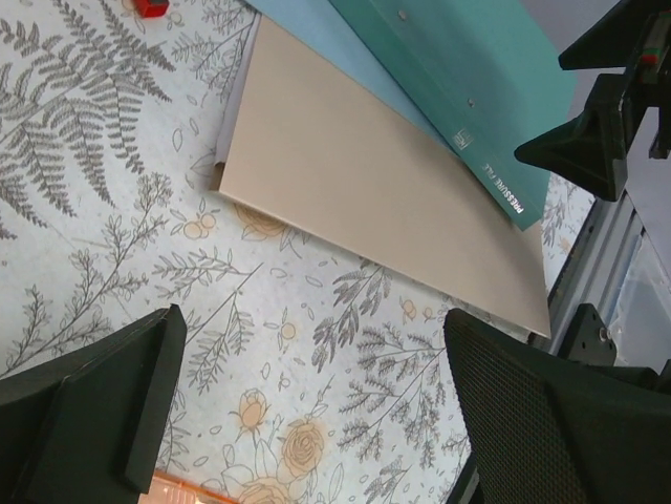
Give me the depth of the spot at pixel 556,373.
Approximately 9.0 centimetres.
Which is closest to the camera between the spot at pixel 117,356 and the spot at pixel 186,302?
The spot at pixel 117,356.
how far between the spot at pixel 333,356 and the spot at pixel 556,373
Approximately 19.2 centimetres.
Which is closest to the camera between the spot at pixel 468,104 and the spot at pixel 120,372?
The spot at pixel 120,372.
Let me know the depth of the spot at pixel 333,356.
Approximately 27.2 centimetres.
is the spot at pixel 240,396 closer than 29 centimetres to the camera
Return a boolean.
True
